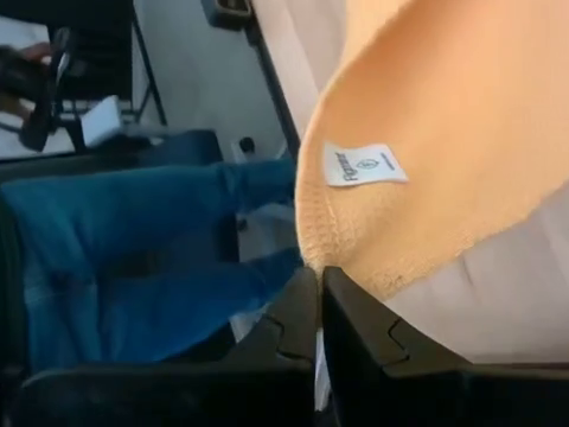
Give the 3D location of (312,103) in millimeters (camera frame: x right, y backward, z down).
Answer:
(29, -396, -113)

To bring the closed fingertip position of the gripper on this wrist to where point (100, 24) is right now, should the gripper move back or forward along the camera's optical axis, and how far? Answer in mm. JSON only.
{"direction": "forward", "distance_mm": 2098}

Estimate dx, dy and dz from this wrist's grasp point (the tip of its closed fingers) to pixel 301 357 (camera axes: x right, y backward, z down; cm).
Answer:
(-0.8, 5.0, 0.3)

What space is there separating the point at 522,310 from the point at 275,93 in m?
0.32

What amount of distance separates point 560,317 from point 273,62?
35.4 centimetres

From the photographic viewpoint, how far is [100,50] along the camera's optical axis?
88.21 inches

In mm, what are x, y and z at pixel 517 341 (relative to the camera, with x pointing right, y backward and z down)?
(178, -291, 98)

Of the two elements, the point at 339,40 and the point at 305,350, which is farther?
the point at 339,40

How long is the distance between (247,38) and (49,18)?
2.15m

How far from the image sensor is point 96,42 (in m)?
2.21

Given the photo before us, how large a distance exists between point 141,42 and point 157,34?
0.20 m

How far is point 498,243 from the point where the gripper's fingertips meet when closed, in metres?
0.23

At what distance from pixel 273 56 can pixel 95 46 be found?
2.24 metres

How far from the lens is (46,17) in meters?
2.01

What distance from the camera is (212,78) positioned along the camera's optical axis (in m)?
1.89

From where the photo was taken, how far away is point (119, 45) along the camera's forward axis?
7.594 feet

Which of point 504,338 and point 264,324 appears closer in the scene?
point 264,324

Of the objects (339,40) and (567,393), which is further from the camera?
(339,40)

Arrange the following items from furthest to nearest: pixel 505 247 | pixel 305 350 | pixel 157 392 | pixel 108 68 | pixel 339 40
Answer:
1. pixel 108 68
2. pixel 339 40
3. pixel 505 247
4. pixel 305 350
5. pixel 157 392

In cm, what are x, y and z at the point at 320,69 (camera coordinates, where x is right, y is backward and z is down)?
(3.6, -38.1, -14.3)

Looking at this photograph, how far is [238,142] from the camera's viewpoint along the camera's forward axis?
1814 mm

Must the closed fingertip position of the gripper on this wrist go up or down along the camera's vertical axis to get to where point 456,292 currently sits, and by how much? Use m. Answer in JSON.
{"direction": "down", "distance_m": 0.047}

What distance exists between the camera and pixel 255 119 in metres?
1.71

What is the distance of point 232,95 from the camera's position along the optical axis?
1797mm

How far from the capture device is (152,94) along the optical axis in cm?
236.3

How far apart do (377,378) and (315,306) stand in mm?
22

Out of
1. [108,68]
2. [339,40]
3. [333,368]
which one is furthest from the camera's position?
[108,68]
